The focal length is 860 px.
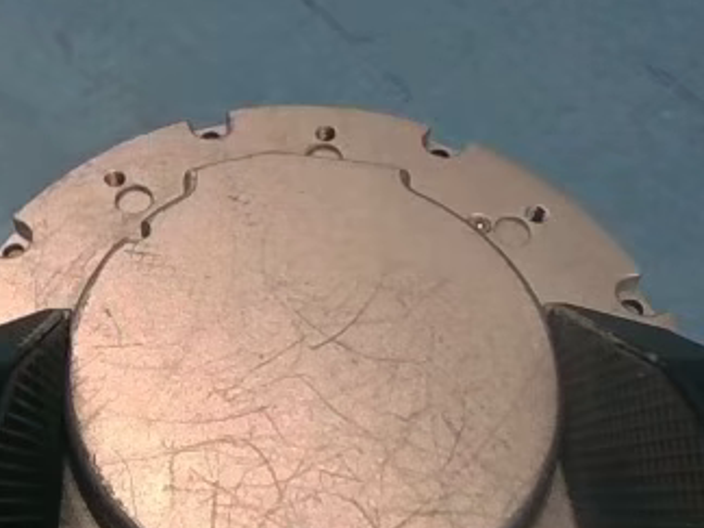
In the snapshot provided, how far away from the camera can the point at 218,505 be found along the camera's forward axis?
0.084 metres

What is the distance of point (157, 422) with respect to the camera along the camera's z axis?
0.289 feet

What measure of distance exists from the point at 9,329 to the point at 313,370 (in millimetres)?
33

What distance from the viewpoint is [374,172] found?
0.111 meters

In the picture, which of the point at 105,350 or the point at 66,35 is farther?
the point at 66,35

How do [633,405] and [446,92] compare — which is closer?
[633,405]

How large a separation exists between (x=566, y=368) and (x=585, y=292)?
1.7 centimetres

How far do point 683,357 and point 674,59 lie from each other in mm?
134

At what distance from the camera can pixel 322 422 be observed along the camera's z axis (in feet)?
0.296

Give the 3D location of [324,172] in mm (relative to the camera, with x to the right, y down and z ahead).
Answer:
(-3, -12, 110)

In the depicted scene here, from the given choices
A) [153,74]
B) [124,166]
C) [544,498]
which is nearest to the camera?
[544,498]

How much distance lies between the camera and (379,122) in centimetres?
12.6

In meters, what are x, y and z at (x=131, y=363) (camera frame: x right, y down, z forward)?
(-0.024, 0.011, 0.092)

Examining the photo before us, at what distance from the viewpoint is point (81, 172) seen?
116 mm

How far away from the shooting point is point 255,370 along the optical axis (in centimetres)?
9.3

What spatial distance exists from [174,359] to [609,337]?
0.045m

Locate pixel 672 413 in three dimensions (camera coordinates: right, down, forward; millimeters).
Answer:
(28, 13, 82)

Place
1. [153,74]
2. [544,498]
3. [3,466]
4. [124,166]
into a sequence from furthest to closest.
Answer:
[153,74] → [124,166] → [544,498] → [3,466]

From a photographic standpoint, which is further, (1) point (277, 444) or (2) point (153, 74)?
(2) point (153, 74)

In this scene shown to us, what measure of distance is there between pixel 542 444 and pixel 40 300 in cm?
6.0

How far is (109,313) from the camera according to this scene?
9.5cm

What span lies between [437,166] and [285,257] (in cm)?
3.2

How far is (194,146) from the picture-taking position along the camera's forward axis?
12.1cm
